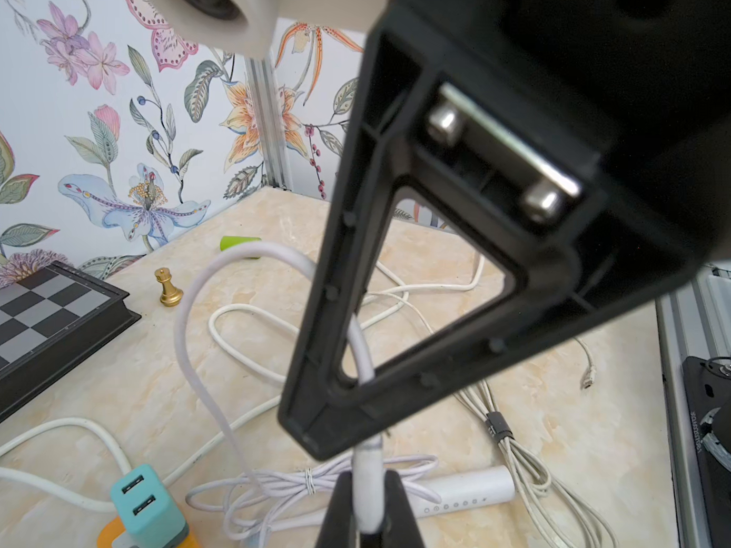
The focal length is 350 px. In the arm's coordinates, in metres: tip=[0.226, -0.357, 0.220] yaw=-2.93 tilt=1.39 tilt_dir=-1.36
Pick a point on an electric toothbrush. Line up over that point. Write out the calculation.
Electric toothbrush: pixel (471, 487)
Going straight down, the gripper lands at: (370, 491)
Gap right in the picture ≈ 0.076 m
Gap up in the picture ≈ 0.088 m
Picture right, in the arm's axes = (cos(yaw), sin(yaw)) = (cos(-2.93), sin(-2.93)) = (-0.978, -0.210)
Picture up, in the arm's axes = (-sin(yaw), cos(yaw)) = (0.210, -0.978)
Move = gap right × picture right + gap up × picture up = 0.076 × (-0.978, -0.210) + 0.088 × (0.210, -0.978) = (-0.056, -0.102) m
Target = tip + move = (0.226, -0.357) + (-0.056, -0.102) = (0.170, -0.459) m
Distance to move = √((-0.056)² + (-0.102)²) = 0.116 m
Already lined up (within 0.02 m)? 0.116 ≥ 0.02, so no
